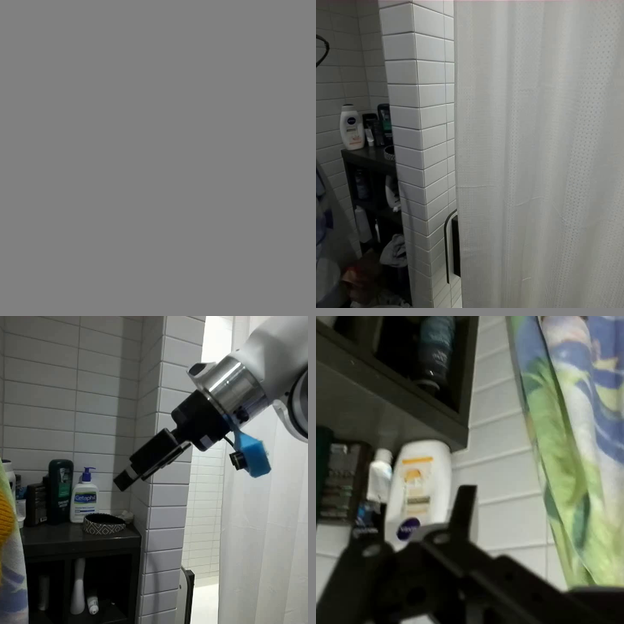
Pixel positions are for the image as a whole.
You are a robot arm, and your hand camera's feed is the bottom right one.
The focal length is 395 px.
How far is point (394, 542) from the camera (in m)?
0.601
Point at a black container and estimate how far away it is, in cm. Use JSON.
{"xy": [342, 481], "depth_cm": 63.9}
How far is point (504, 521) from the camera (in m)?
0.579
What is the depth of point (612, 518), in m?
0.367
